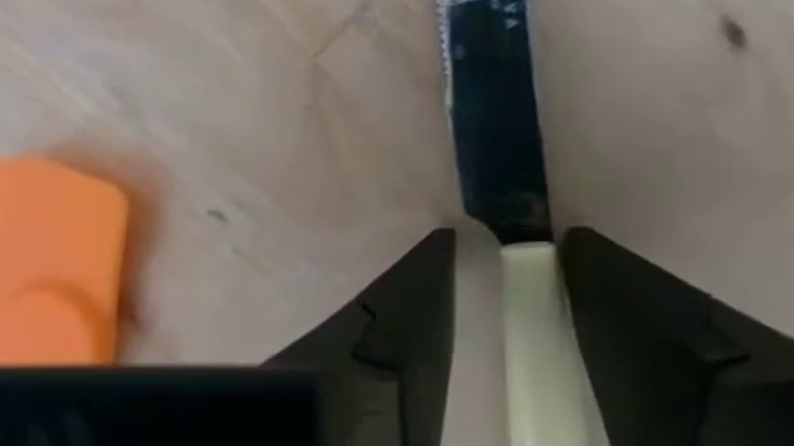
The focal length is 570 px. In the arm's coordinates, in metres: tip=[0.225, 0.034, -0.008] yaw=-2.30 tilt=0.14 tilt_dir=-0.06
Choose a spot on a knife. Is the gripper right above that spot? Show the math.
Knife: pixel (488, 65)
Where the gripper would land: (510, 249)
Error right in the picture ≈ -0.005 m
Error up in the picture ≈ 0.036 m
Picture right, in the arm's axes = (cos(yaw), sin(yaw)) = (cos(-2.30), sin(-2.30)) = (-0.666, -0.746)
Picture up, in the arm's axes = (-sin(yaw), cos(yaw)) = (0.746, -0.666)
Move = error right × picture right + error up × picture up = -0.005 × (-0.666, -0.746) + 0.036 × (0.746, -0.666) = (0.030, -0.020) m
Target = tip + move = (0.225, 0.034) + (0.030, -0.020) = (0.255, 0.014) m
Length of the move = √(0.030² + (-0.020)²) = 0.036 m
Lined up (within 0.02 m)? 0.036 ≥ 0.02, so no
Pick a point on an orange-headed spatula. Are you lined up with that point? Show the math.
Orange-headed spatula: pixel (48, 264)
Where the gripper would land: (510, 249)
Error right in the picture ≈ -0.094 m
Error up in the picture ≈ -0.006 m
Picture right, in the arm's axes = (cos(yaw), sin(yaw)) = (cos(-2.30), sin(-2.30)) = (-0.666, -0.746)
Picture up, in the arm's axes = (-sin(yaw), cos(yaw)) = (0.746, -0.666)
Move = error right × picture right + error up × picture up = -0.094 × (-0.666, -0.746) + (-0.006) × (0.746, -0.666) = (0.058, 0.074) m
Target = tip + move = (0.225, 0.034) + (0.058, 0.074) = (0.283, 0.108) m
Length of the move = √(0.058² + 0.074²) = 0.094 m
Lined up (within 0.02 m)? 0.094 ≥ 0.02, so no
